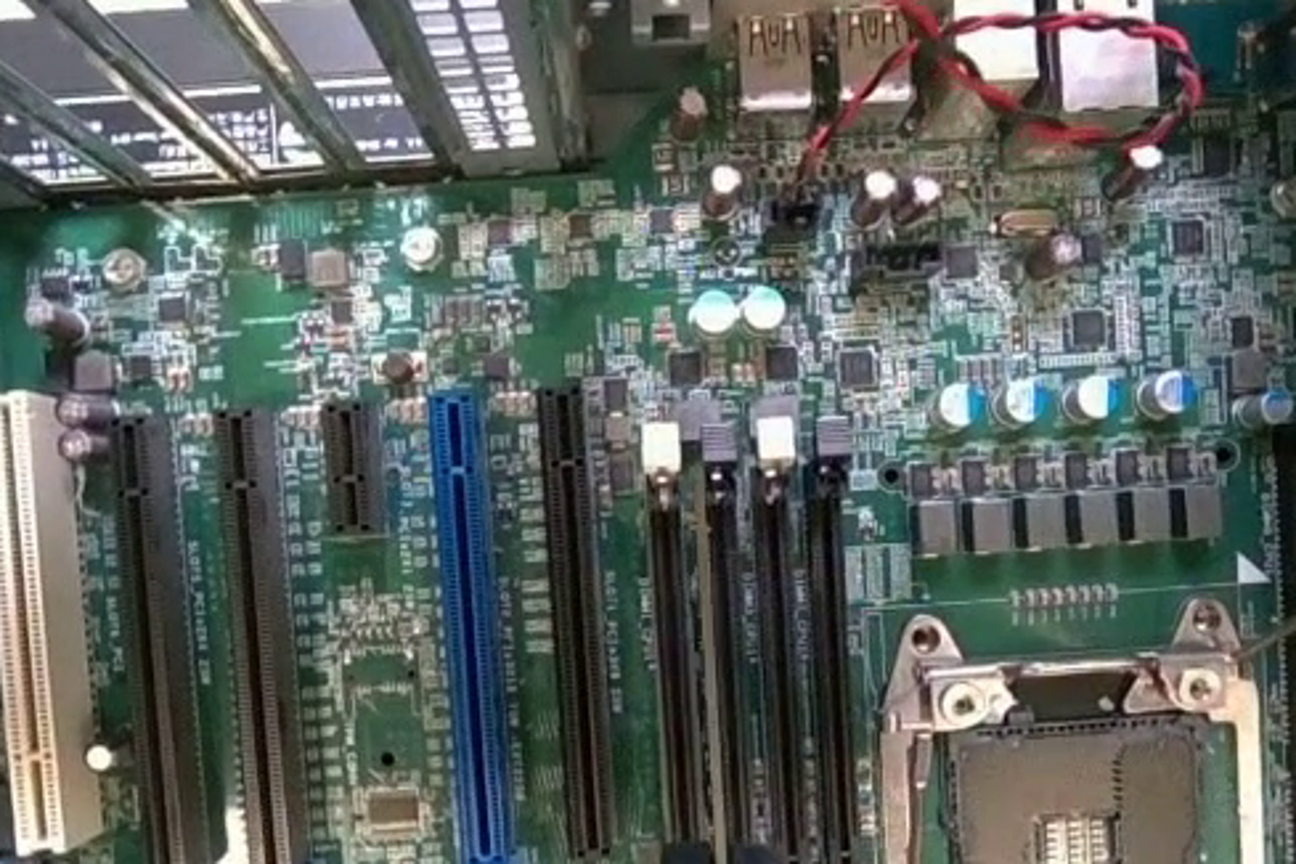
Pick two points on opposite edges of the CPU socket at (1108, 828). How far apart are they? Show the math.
Actual span ~ 7.8 cm
Opposite edges: (884, 841), (1265, 819)
Apparent span = sqrt((1265 - 884)**2 + (841 - 819)**2) = 382 px
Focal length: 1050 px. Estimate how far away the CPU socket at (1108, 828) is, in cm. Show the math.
Depth = focal length * actual span / apparent span = 1050 * 7.8 / 382 = 21.4 cm
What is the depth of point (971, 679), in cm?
20.4
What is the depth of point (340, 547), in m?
0.207
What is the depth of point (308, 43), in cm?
20.4
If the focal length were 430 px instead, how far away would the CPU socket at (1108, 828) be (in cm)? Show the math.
Depth = focal length * actual span / apparent span = 430 * 7.8 / 382 = 8.8 cm
